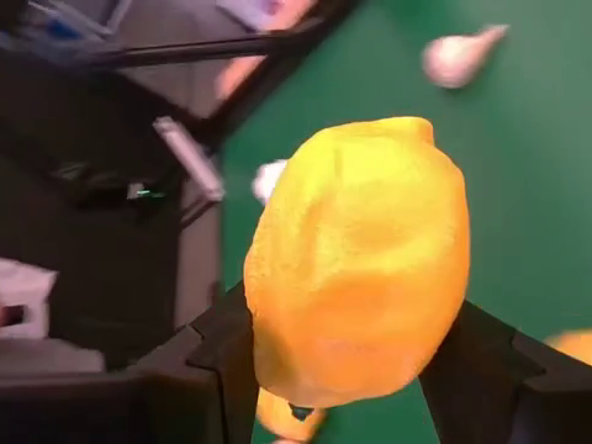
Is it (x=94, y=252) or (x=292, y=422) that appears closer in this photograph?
(x=292, y=422)

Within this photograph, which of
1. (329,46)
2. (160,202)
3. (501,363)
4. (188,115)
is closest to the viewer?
(501,363)

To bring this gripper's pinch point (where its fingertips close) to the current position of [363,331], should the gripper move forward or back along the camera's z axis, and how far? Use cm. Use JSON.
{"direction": "back", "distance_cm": 3.3}

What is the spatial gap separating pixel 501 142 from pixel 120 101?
0.518 metres

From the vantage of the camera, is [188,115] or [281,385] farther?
[188,115]

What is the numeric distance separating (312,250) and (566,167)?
0.875 ft

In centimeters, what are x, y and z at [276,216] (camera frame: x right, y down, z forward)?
(-0.4, -0.1, 8.3)

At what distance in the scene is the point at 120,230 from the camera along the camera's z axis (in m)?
2.412

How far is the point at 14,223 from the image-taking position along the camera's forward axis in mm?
2002

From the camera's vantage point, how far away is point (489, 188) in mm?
304

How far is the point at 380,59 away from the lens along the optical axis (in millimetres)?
450

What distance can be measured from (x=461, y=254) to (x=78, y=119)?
2913 mm

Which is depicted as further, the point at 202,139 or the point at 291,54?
the point at 202,139

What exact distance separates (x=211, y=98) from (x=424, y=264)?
2.260ft

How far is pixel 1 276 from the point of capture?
185.9 centimetres

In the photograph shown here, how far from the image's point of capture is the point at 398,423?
0.294m

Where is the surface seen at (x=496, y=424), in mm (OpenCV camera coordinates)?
(34, 34, 66)

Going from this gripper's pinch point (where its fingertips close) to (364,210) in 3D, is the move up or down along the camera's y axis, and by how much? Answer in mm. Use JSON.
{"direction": "up", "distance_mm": 22}

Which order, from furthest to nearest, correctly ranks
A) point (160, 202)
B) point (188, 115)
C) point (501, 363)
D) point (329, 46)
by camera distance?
point (160, 202), point (188, 115), point (329, 46), point (501, 363)

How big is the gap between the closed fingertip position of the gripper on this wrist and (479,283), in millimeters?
214

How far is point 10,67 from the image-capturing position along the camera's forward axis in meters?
2.378

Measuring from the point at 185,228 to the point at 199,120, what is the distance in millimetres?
2169

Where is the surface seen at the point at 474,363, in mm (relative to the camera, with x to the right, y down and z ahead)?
(33, 26, 72)

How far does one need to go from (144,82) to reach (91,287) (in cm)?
183.8

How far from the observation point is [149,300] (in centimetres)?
234.7

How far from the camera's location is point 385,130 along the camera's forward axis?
0.084 metres

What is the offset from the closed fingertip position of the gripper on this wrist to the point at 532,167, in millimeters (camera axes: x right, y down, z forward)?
(158, -59, 176)
